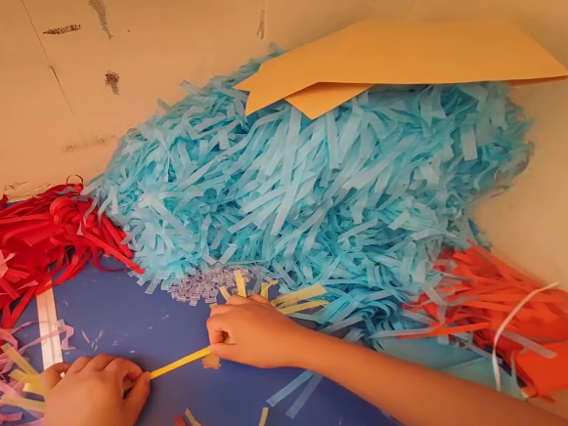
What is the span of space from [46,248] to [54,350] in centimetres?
18.2

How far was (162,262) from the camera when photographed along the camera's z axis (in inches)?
15.84

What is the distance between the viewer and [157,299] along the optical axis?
0.37 meters

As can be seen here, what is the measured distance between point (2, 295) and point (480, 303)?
23.36 inches

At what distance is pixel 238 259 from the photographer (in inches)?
16.68

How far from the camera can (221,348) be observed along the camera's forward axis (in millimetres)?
326

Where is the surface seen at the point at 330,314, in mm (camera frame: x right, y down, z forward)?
(56, 174, 411)

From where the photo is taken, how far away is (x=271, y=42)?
0.47 meters

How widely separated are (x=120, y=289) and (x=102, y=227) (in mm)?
126

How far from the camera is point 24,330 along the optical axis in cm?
29.9

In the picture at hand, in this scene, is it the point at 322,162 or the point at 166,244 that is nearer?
the point at 322,162

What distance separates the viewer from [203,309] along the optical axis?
382mm

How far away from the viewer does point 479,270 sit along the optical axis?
0.50 meters

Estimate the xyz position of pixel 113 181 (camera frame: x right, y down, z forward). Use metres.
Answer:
(-0.247, -0.064, 0.412)

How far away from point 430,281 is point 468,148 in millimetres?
201

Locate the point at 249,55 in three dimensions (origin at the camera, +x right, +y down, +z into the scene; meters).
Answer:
(-0.055, -0.291, 0.464)

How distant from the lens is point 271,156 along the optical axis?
1.100 ft

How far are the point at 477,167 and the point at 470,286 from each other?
0.20 m

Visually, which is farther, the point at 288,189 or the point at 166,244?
the point at 166,244

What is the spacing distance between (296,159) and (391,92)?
119mm
